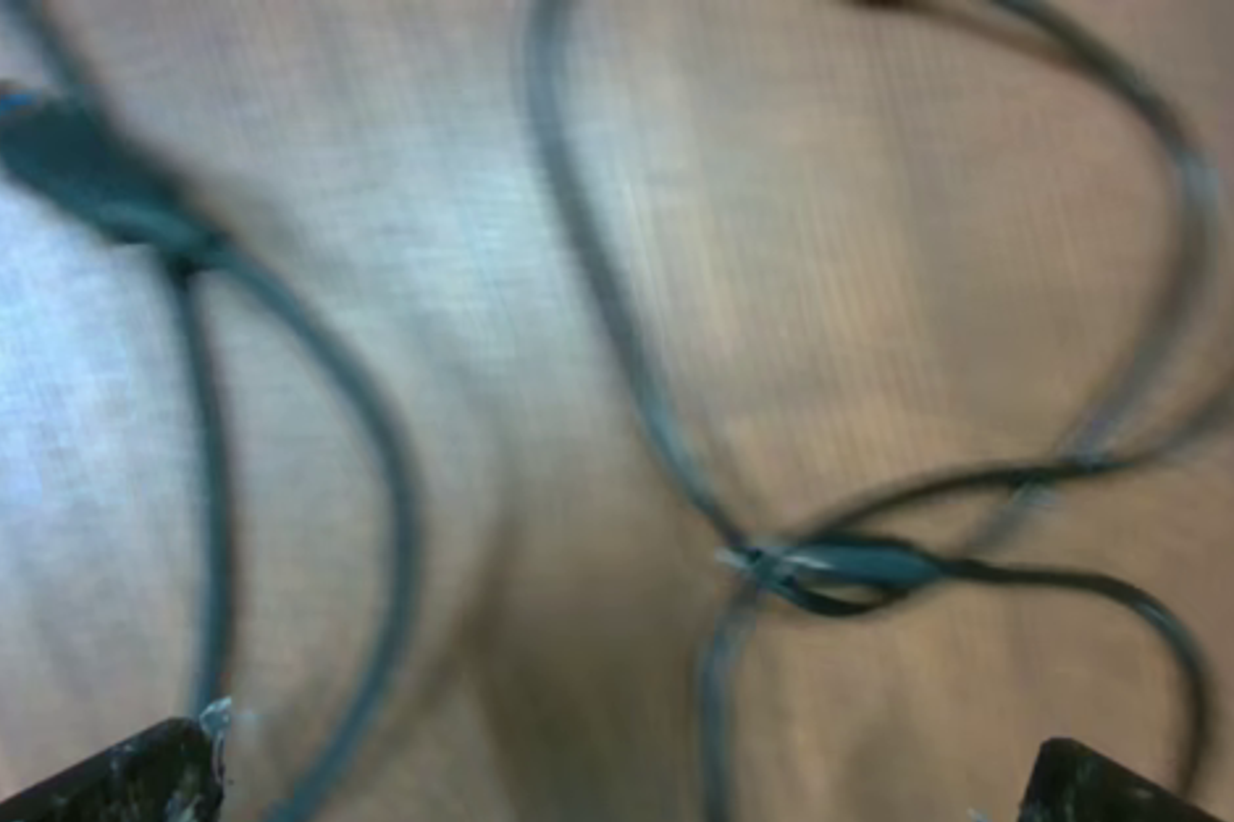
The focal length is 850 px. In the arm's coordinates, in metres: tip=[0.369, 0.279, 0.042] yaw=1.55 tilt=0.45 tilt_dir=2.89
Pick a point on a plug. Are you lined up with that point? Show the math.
Plug: pixel (90, 172)
Where the gripper would land: (592, 659)
Offset right in the image ≈ -0.083 m
Offset up in the image ≈ 0.081 m
Image right, in the arm's axes = (cos(yaw), sin(yaw)) = (cos(1.55), sin(1.55)) = (0.021, 1.000)
Image up, in the arm's axes = (-sin(yaw), cos(yaw)) = (-1.000, 0.021)
Move = offset right × image right + offset up × image up = -0.083 × (0.021, 1.000) + 0.081 × (-1.000, 0.021) = (-0.083, -0.081) m
Goal = tip + move = (0.369, 0.279) + (-0.083, -0.081) = (0.286, 0.198) m
Length of the move = √((-0.083)² + (-0.081)²) = 0.116 m
Lined up (within 0.02 m)? 0.116 ≥ 0.02, so no
